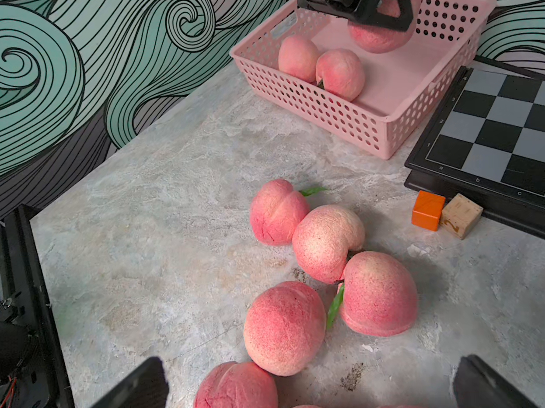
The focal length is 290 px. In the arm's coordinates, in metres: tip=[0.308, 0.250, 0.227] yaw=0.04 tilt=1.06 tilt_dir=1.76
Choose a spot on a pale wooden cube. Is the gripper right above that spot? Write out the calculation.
Pale wooden cube: at (462, 213)
Going straight down, the gripper lands at: (365, 397)
Gap right in the image: about 0.119 m
Gap up in the image: about 0.156 m
Image right, in the arm's axes = (cos(yaw), sin(yaw)) = (cos(0.04), sin(0.04)) = (0.999, 0.040)
Image up, in the arm's axes = (-sin(yaw), cos(yaw)) = (-0.040, 0.999)
Move = gap right * image right + gap up * image up = 0.119 * (0.999, 0.040) + 0.156 * (-0.040, 0.999) = (0.113, 0.161) m
New position = tip + move = (0.308, 0.250) + (0.113, 0.161) = (0.421, 0.411) m
Length of the move = sqrt(0.113^2 + 0.161^2) = 0.197 m
Lined up (within 0.02 m)? 0.197 >= 0.02, so no
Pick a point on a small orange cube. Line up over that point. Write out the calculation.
Small orange cube: at (427, 211)
Going straight down, the gripper lands at: (365, 397)
Gap right in the image: about 0.086 m
Gap up in the image: about 0.164 m
Image right, in the arm's axes = (cos(yaw), sin(yaw)) = (cos(0.04), sin(0.04)) = (0.999, 0.040)
Image up, in the arm's axes = (-sin(yaw), cos(yaw)) = (-0.040, 0.999)
Move = gap right * image right + gap up * image up = 0.086 * (0.999, 0.040) + 0.164 * (-0.040, 0.999) = (0.079, 0.167) m
New position = tip + move = (0.308, 0.250) + (0.079, 0.167) = (0.387, 0.417) m
Length of the move = sqrt(0.079^2 + 0.167^2) = 0.185 m
Lined up before the move (within 0.02 m)? 0.185 >= 0.02, so no
